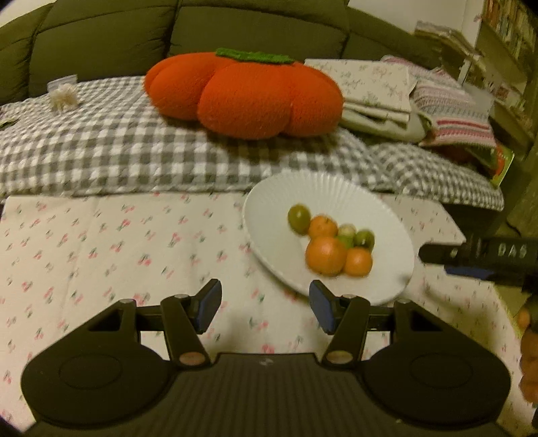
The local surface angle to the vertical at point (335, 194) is 59 deg.
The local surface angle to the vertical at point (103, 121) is 85 deg.
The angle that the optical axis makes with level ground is 43 deg.
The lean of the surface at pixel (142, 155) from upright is 57 deg.
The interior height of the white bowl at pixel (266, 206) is 4 cm.
